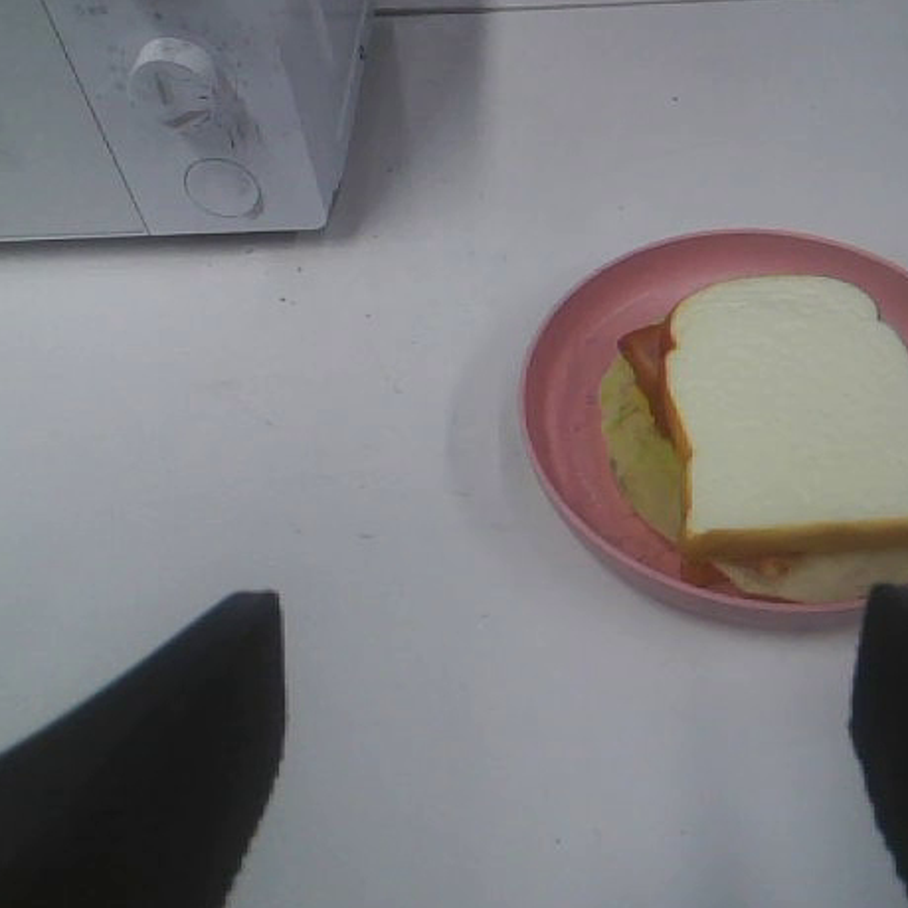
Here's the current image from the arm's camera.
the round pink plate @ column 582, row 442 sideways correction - Right 0.012 meters
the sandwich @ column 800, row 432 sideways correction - Right 0.095 meters
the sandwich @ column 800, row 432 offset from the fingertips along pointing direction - 0.252 meters
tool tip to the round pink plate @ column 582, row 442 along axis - 0.299 meters
